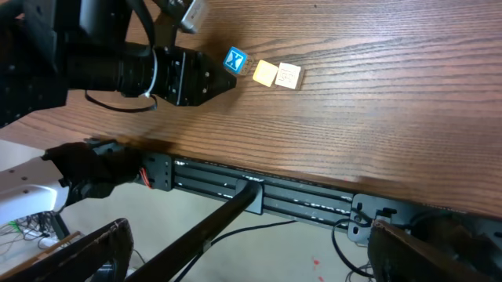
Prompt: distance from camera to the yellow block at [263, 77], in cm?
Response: 36 cm

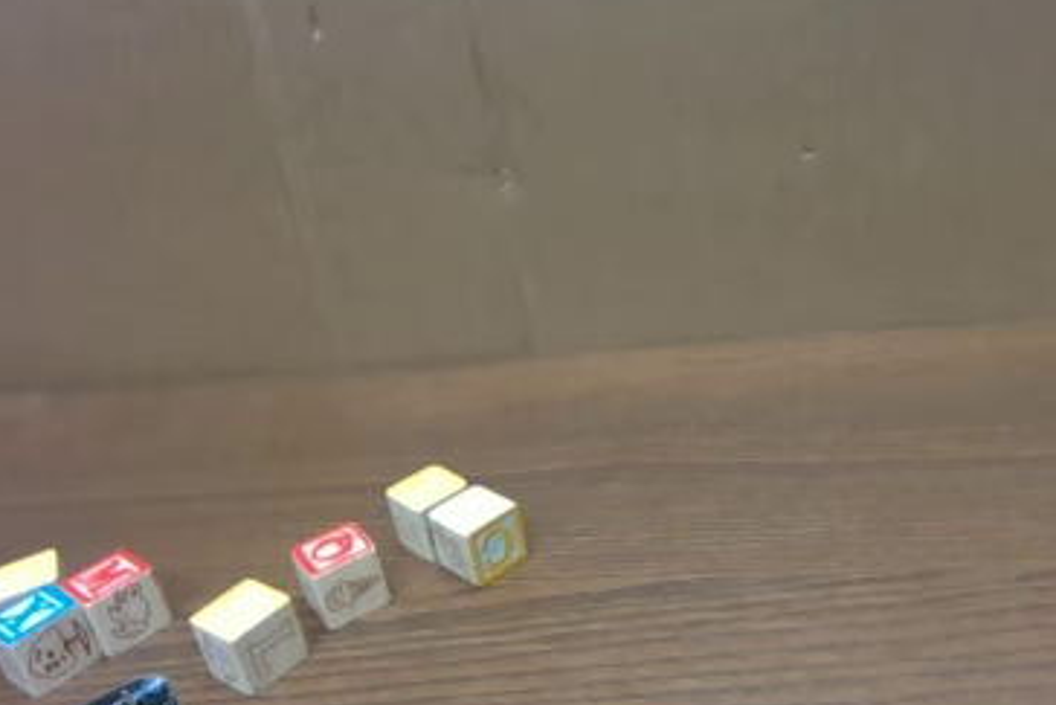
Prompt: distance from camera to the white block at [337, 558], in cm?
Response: 41 cm

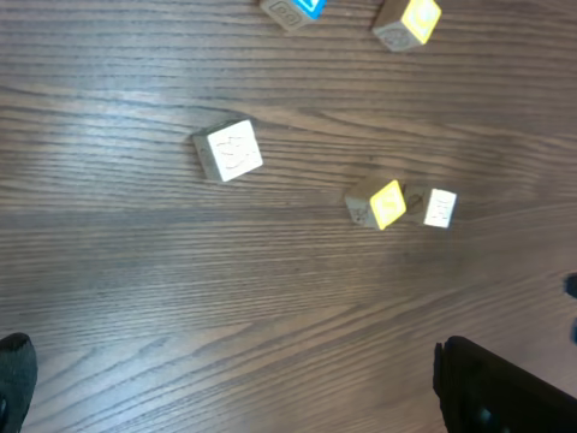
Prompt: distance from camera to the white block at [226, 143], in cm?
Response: 24 cm

